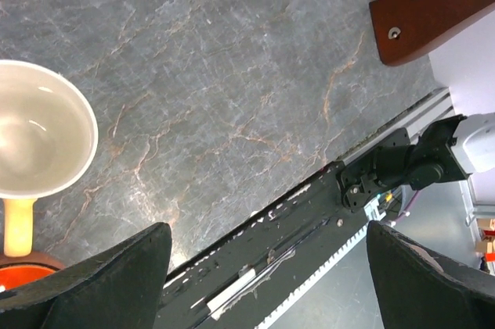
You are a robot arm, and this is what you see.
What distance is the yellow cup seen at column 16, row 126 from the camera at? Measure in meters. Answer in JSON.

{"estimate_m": 0.268}

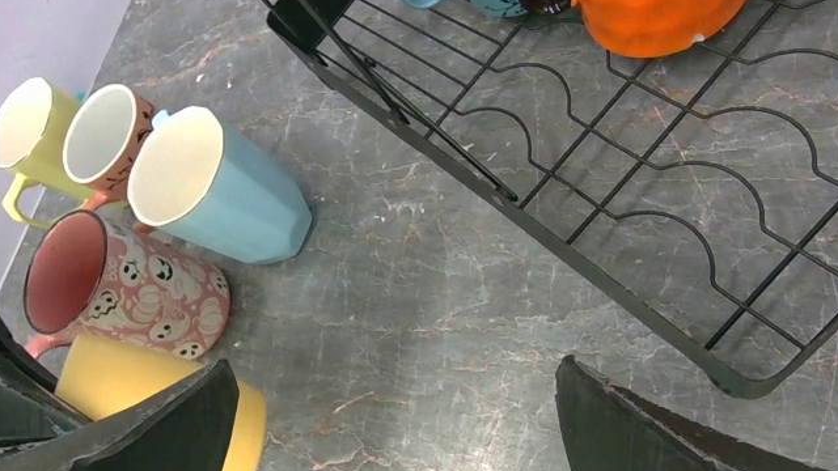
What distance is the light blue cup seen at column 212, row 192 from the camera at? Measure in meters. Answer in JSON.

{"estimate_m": 0.338}

